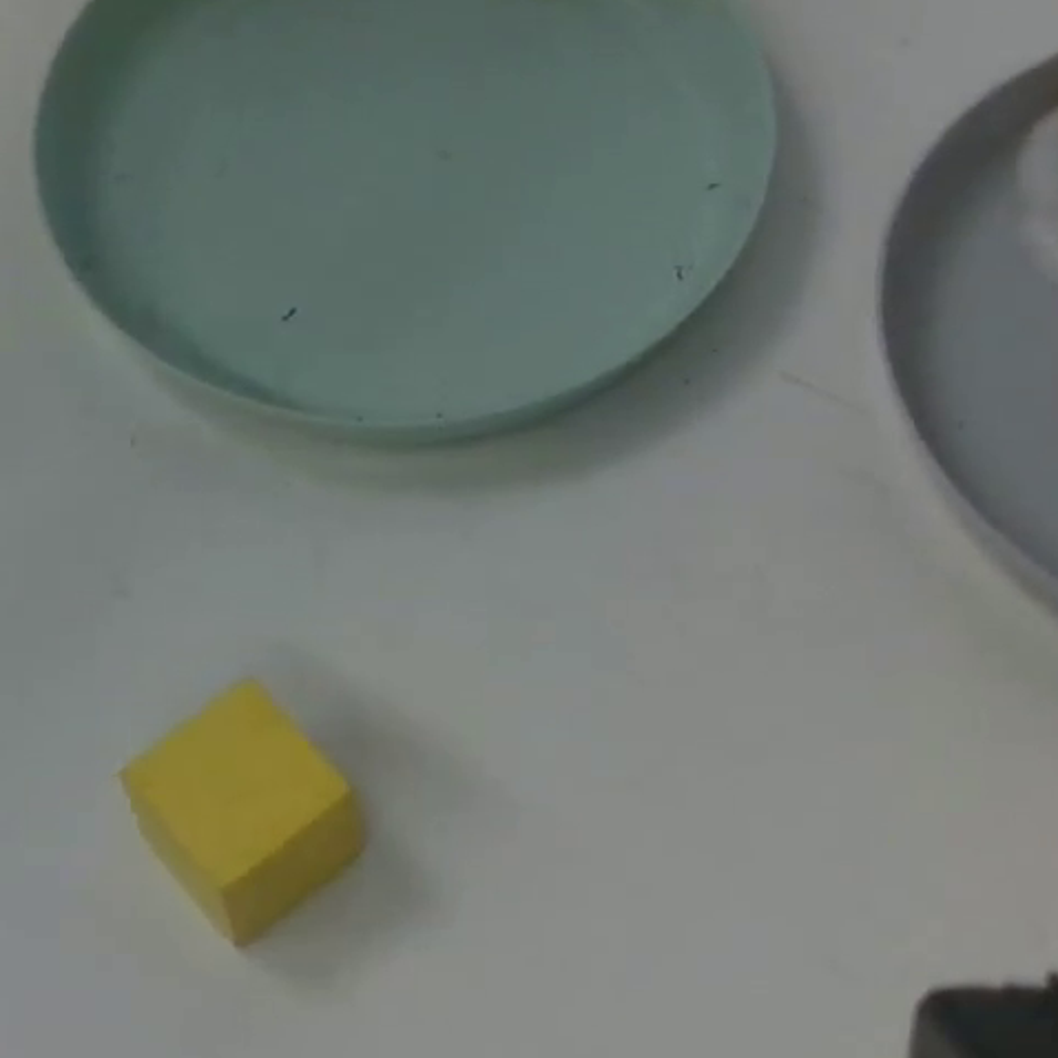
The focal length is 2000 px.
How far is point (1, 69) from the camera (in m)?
0.559
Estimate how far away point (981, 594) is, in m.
0.452
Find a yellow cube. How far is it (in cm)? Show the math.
Pixel: (246, 802)
Endpoints: (179, 726), (311, 892)
Size in the image = √((311 - 179)² + (892 - 726)²) = 212 px
Physical size ≈ 4.5 cm
Distance from the camera = focal length · physical size / size in the image = 2000 · 4.5 / 212 = 42.5 cm
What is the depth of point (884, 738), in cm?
43.7
